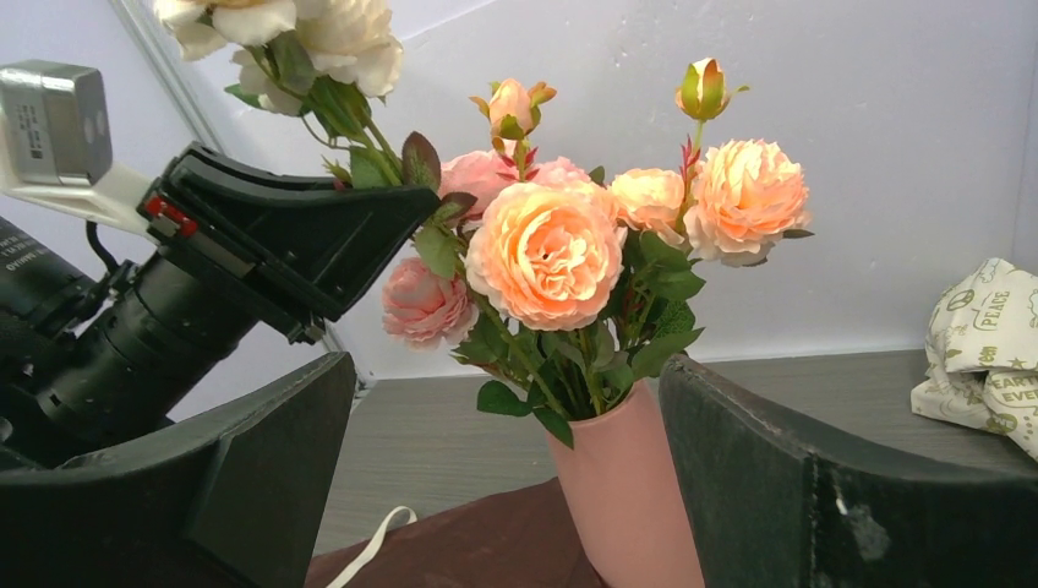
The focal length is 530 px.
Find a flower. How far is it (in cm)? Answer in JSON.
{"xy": [747, 190], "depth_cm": 26.9}
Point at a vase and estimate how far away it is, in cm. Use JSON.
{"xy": [617, 478], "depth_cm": 39.8}
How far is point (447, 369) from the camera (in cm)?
107.8
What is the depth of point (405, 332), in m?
0.318
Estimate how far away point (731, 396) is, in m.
0.106
